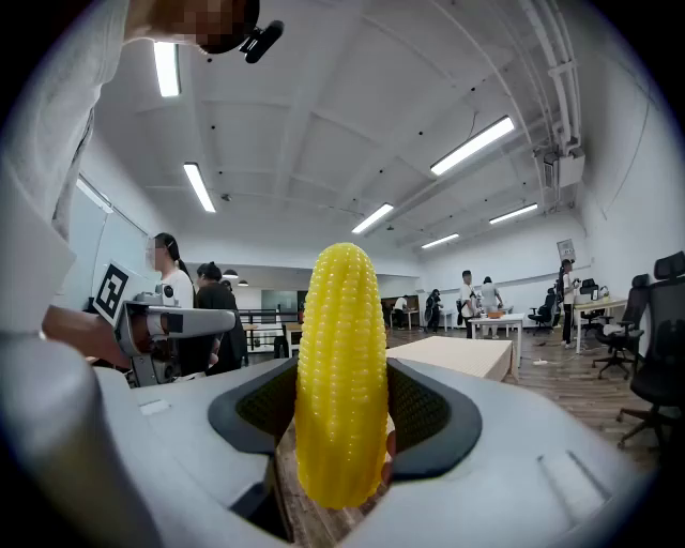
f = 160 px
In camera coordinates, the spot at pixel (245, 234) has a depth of 355 cm.
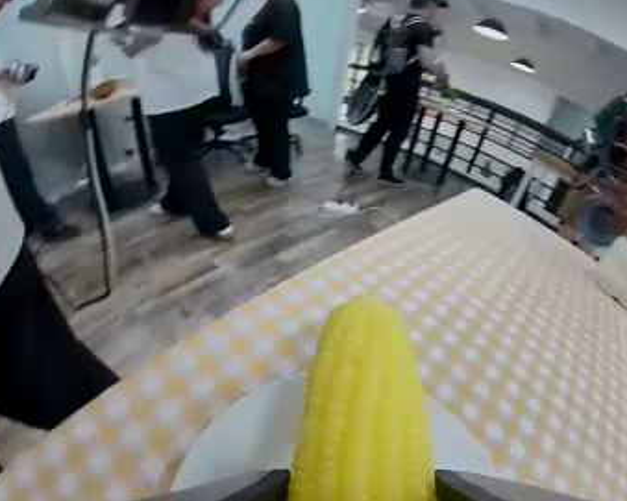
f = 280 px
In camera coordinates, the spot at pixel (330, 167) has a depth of 273 cm.
